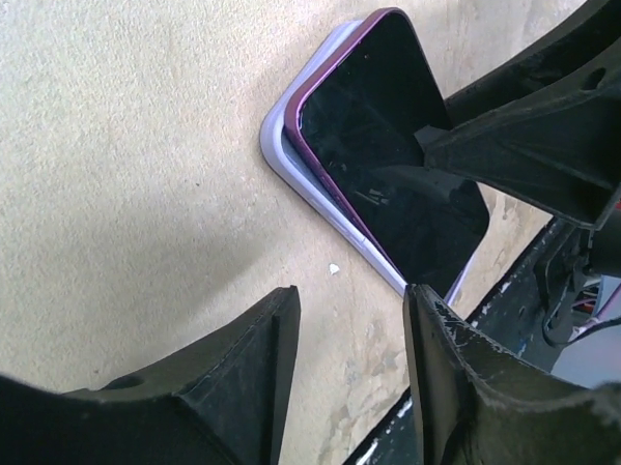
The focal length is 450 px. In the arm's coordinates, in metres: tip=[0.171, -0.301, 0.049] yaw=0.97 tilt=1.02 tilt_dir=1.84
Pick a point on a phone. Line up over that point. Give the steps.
Phone: pixel (368, 99)
Where the gripper would land: (277, 273)
Offset right in the image ≈ 0.029 m
Offset up in the image ≈ 0.069 m
Image right, in the arm's axes = (cos(yaw), sin(yaw)) = (cos(0.97), sin(0.97)) = (0.565, 0.825)
Image up, in the arm's axes = (-sin(yaw), cos(yaw)) = (-0.825, 0.565)
Move = offset right × image right + offset up × image up = 0.029 × (0.565, 0.825) + 0.069 × (-0.825, 0.565) = (-0.041, 0.063) m
New position = tip + move = (0.171, -0.301) + (-0.041, 0.063) = (0.130, -0.238) m
Distance to move = √((-0.041)² + 0.063²) = 0.075 m
Lined up before moving (within 0.02 m)? 0.075 ≥ 0.02, so no
